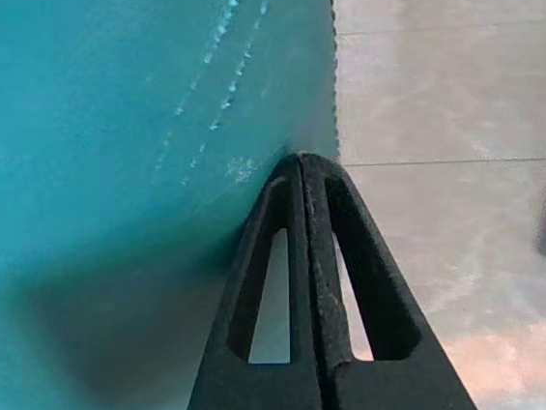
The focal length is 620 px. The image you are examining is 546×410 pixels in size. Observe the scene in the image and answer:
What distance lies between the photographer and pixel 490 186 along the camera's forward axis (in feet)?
3.919

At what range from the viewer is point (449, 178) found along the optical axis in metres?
1.223

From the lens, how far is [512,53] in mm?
1564

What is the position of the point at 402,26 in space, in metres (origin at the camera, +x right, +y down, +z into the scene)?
(0.361, -0.495, 1.722)

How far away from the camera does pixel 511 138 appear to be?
1.298 metres

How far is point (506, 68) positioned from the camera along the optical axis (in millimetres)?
1511

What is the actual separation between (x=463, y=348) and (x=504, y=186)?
15.74 inches

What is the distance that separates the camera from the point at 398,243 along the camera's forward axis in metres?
1.095

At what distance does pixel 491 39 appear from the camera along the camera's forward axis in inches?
63.96

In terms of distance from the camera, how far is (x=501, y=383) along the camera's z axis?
2.876ft

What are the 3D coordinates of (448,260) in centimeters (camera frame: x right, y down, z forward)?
(29.8, 9.4, 106.0)

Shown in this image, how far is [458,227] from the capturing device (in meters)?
1.114

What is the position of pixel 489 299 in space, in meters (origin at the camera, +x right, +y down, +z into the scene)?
(0.342, 0.148, 0.990)
